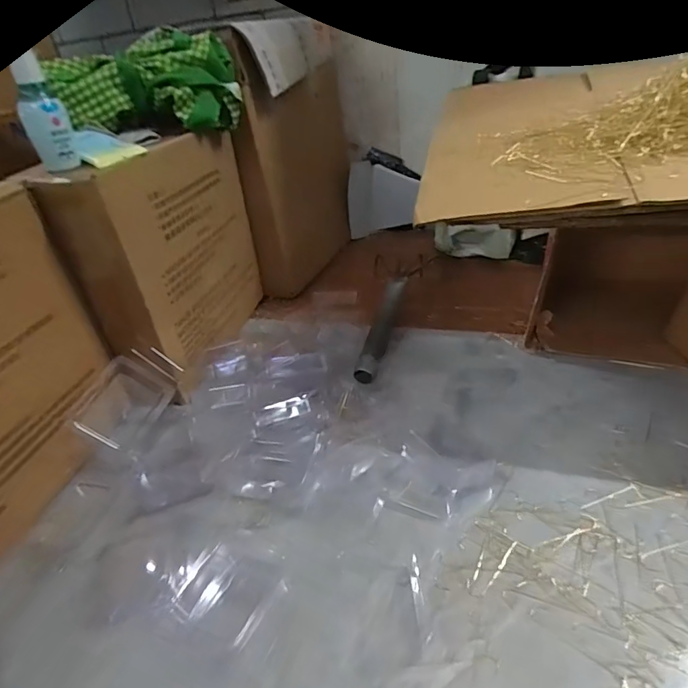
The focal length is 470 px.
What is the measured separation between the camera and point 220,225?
64.1cm

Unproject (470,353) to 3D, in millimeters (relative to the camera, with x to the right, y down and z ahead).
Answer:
(161, 12, 602)

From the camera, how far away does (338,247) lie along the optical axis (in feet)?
3.036

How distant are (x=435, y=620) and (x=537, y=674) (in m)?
0.070

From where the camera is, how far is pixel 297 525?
42.1 centimetres

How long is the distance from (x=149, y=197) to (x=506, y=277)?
0.569m

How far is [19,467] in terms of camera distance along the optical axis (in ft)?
1.442

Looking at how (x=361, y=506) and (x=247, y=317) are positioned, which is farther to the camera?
(x=247, y=317)

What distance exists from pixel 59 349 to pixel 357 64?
2.450ft

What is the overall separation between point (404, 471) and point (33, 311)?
0.380m

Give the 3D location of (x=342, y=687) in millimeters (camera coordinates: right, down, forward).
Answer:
(-1, 226, 312)

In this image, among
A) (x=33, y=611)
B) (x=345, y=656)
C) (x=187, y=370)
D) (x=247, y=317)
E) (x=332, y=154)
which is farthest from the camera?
(x=332, y=154)

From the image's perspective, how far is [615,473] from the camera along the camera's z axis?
1.405 ft

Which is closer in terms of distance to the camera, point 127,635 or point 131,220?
point 127,635

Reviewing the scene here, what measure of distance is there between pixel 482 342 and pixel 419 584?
33.6cm

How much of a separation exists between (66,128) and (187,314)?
22.5cm

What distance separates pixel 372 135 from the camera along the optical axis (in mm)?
941

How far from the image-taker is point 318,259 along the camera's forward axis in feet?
2.839

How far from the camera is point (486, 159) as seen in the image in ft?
1.536

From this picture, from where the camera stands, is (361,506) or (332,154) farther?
(332,154)

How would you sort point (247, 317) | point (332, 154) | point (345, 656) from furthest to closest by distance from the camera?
point (332, 154)
point (247, 317)
point (345, 656)

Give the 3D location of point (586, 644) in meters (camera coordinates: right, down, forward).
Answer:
(0.160, 0.198, 0.313)

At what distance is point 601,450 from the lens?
1.482 ft
